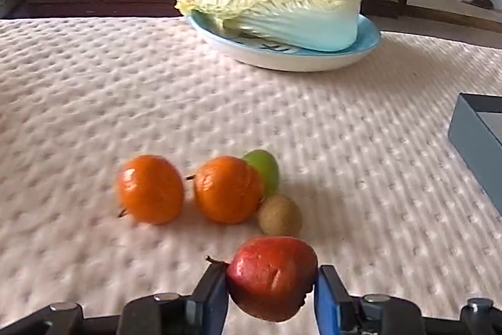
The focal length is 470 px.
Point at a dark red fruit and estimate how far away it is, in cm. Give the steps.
Position in the image: (272, 285)
Opposite edges: (252, 316), (288, 236)
Span in pixels = sqrt((288 - 252)^2 + (316 - 236)^2) = 88 px
True span: about 2.8 cm
Distance from the camera = focal length * true span / span in pixels = 470 * 2.8 / 88 = 15.0 cm
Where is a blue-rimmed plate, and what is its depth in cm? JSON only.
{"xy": [368, 37], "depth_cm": 47.8}
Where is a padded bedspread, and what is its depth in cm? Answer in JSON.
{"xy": [23, 125], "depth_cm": 32.4}
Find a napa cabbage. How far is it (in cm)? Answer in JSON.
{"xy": [274, 6], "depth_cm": 44.3}
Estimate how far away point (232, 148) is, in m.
0.334
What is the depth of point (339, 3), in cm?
43.8
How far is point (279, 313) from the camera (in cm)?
14.0
